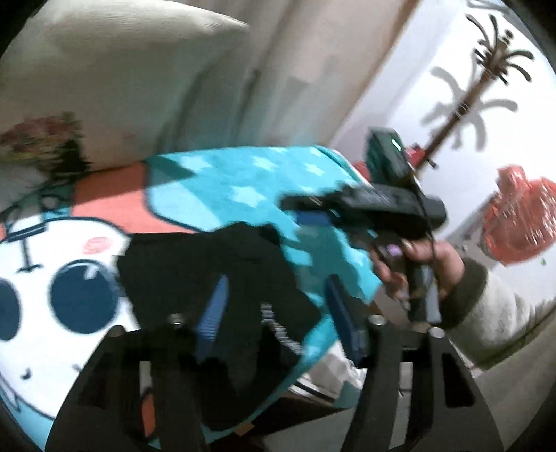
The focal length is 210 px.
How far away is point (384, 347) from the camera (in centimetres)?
6.0

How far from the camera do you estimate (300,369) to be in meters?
0.229

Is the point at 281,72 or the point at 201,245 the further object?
the point at 281,72

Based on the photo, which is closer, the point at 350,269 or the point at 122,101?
the point at 122,101

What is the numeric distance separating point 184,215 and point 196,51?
0.726 feet

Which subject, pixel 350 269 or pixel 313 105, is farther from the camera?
pixel 313 105

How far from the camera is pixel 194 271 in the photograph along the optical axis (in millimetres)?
243

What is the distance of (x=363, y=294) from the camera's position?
346 mm

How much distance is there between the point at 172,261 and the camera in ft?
0.781

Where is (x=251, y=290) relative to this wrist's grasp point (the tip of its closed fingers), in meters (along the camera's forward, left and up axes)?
(0.130, 0.031, -0.045)

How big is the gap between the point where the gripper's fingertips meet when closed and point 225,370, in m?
0.140

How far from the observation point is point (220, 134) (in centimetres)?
39.8

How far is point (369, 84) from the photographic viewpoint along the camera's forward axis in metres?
0.484

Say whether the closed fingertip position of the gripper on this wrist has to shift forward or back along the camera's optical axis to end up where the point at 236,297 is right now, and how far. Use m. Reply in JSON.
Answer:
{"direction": "forward", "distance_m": 0.116}

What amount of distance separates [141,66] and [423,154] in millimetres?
922

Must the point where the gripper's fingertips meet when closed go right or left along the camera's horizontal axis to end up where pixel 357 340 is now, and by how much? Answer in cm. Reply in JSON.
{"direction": "right", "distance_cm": 3.1}

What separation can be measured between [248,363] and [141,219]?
0.229 metres

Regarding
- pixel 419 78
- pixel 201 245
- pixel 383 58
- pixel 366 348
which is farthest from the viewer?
pixel 419 78

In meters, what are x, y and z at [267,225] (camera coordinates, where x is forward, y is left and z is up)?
(0.344, 0.013, 0.003)

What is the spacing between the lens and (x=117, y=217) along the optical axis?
23.6 centimetres

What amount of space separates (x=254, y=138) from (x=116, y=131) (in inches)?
12.81

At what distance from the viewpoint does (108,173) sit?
260 mm

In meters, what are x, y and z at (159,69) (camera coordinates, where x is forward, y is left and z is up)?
(0.153, 0.121, 0.164)

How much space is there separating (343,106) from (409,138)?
583 mm

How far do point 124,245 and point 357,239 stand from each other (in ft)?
0.903

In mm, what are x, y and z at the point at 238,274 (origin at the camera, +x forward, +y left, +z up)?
(265, 47, -60)

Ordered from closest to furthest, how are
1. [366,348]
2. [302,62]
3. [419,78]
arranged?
[366,348], [302,62], [419,78]
